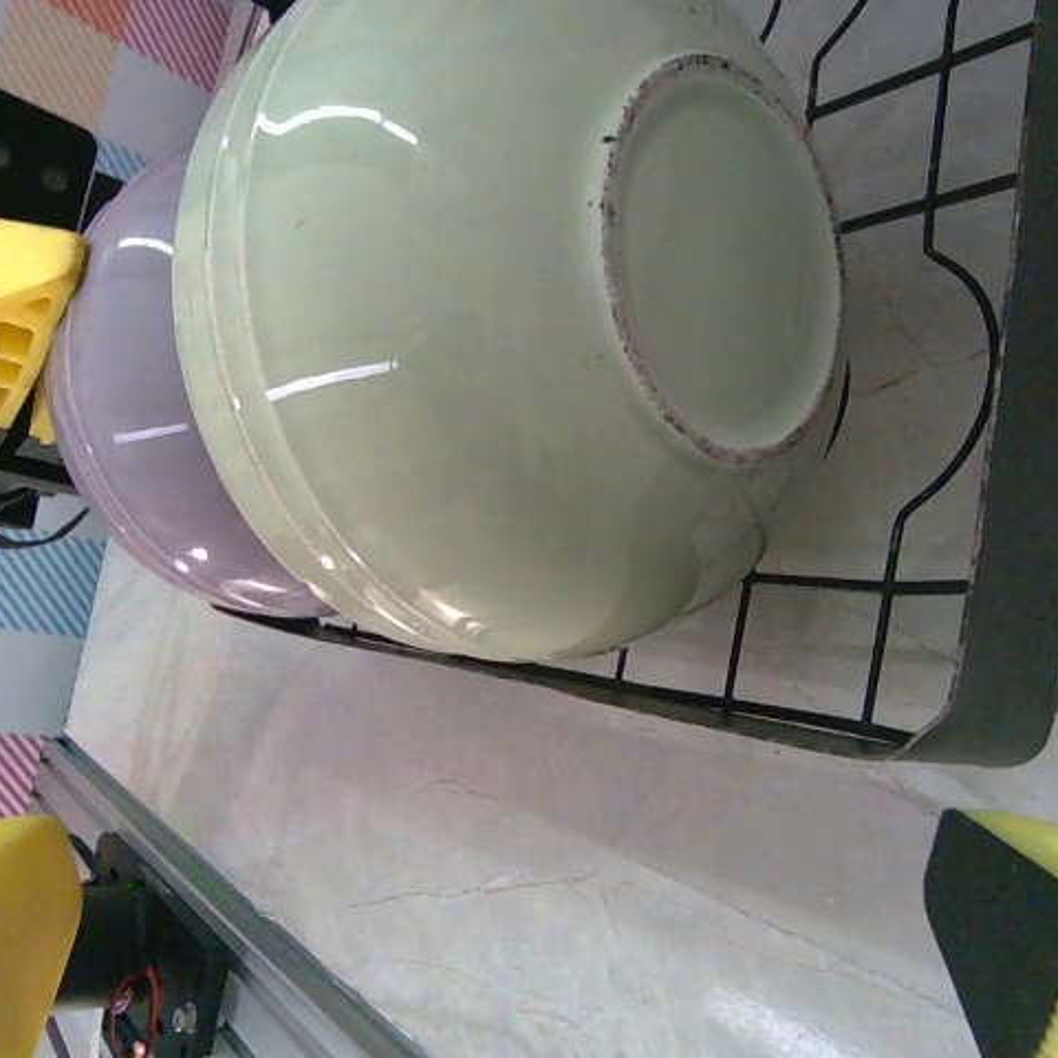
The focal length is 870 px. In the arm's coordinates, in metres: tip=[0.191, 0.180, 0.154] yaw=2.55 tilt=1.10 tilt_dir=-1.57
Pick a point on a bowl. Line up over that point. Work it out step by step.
Bowl: at (510, 254)
Where the gripper would land: (1005, 859)
Error right in the image ≈ -0.003 m
Error up in the image ≈ 0.085 m
Image right, in the arm's axes = (cos(yaw), sin(yaw)) = (cos(2.55), sin(2.55)) = (-0.830, 0.558)
Image up, in the arm's axes = (-sin(yaw), cos(yaw)) = (-0.558, -0.830)
Move = error right · image right + error up · image up = -0.003 · (-0.830, 0.558) + 0.085 · (-0.558, -0.830) = (-0.045, -0.072) m
Goal = tip + move = (0.191, 0.180) + (-0.045, -0.072) = (0.146, 0.108) m
Distance to move = √((-0.045)² + (-0.072)²) = 0.085 m
Lined up already (within 0.02 m)? 0.085 ≥ 0.02, so no
